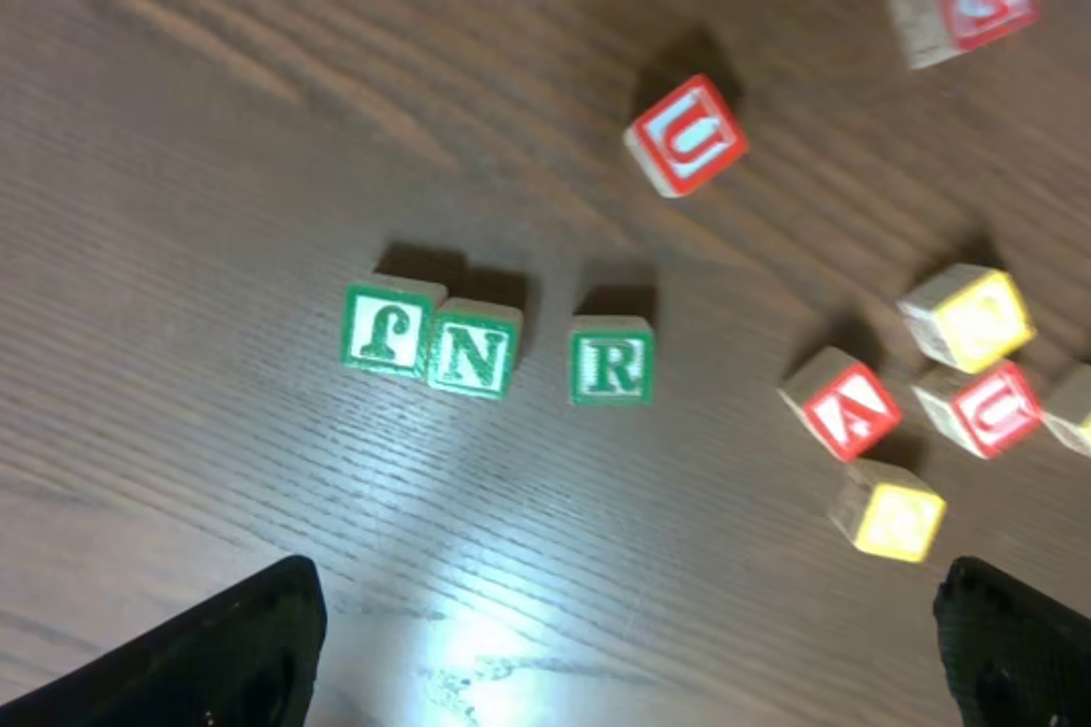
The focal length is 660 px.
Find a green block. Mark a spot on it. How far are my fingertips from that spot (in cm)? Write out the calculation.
Where the fingertips would meet: at (618, 596), depth: about 9.5 cm
Green block: at (613, 340), depth: about 23.9 cm
Ahead = object depth - fingertip depth = 23.9 - 9.5 = 14.4 cm
Right of the fingertips: about -0.3 cm
Down from the fingertips: about -4.2 cm
Total distance = sqrt(ahead^2 + right^2 + down^2) = sqrt(14.4^2 + (-0.3)^2 + (-4.2)^2) = 15.0 cm
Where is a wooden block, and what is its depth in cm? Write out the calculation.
Position in the image: (964, 312)
Edge pixels: (942, 275), (995, 361)
Apparent span = sqrt((995 - 942)^2 + (361 - 275)^2) = 101 px
True span: about 4.0 cm
Distance from the camera = focal length * true span / apparent span = 660 * 4.0 / 101 = 26.1 cm
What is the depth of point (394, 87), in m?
0.241
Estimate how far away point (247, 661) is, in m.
0.078
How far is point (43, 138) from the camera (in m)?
0.235
